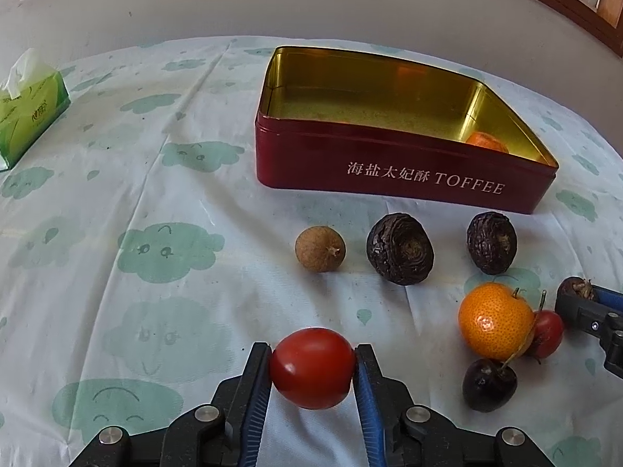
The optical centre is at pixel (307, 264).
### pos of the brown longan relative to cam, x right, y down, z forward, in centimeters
(0.4, -0.9, 15.8)

